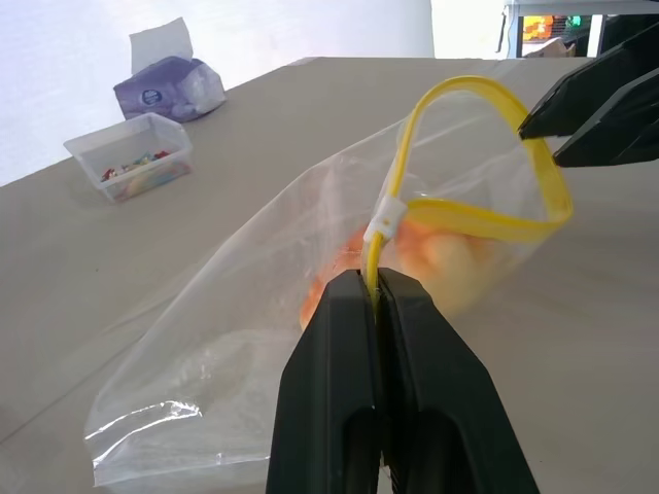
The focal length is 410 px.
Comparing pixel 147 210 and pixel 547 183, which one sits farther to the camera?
pixel 147 210

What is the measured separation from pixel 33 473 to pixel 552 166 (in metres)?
0.269

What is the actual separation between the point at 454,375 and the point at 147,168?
41.7 centimetres

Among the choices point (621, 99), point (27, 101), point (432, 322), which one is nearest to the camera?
point (432, 322)

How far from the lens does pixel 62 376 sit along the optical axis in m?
0.220

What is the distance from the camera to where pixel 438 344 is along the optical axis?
6.7 cm

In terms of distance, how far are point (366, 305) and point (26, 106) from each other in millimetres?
830

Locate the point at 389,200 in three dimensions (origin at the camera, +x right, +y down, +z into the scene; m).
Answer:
(0.015, -0.012, 0.099)

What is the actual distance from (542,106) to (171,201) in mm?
326

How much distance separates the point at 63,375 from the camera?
0.221 metres

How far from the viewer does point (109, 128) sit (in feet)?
1.541

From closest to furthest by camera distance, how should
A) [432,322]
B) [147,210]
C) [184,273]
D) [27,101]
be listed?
[432,322] < [184,273] < [147,210] < [27,101]

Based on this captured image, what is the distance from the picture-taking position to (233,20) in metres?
0.850

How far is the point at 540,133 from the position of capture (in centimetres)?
18.5

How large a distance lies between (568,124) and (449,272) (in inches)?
3.59

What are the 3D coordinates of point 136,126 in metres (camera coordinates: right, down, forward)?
(-0.230, -0.149, 0.483)

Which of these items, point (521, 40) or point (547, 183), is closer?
point (547, 183)

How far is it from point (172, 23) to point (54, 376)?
1.777ft

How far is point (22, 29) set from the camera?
0.640 meters

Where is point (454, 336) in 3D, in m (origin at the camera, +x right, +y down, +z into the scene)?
(0.021, 0.015, 0.069)

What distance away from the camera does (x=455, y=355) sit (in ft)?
0.215

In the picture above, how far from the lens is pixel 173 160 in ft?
1.405

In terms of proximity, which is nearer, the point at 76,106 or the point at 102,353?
the point at 102,353
